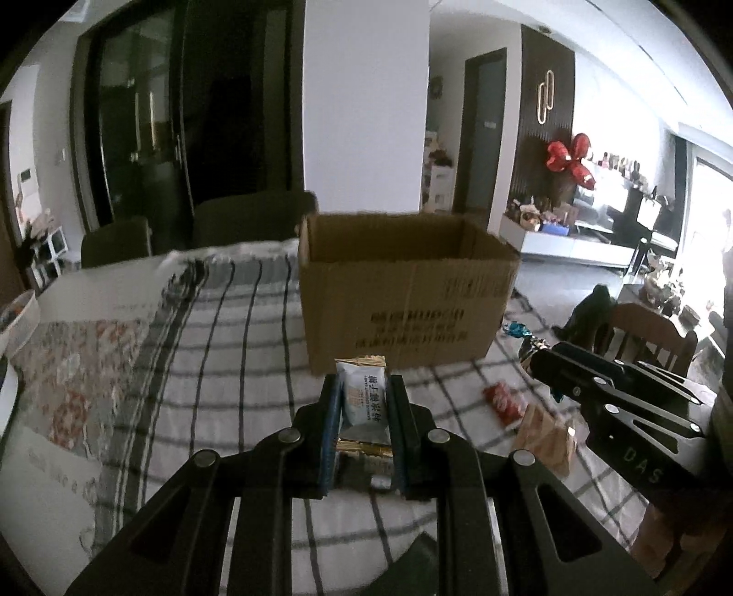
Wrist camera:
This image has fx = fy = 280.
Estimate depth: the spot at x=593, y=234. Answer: 2.12 meters.
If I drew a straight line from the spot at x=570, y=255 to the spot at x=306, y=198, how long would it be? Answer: 2.51 meters.
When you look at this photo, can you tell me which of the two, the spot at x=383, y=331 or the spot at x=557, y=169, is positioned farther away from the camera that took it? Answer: The spot at x=557, y=169.
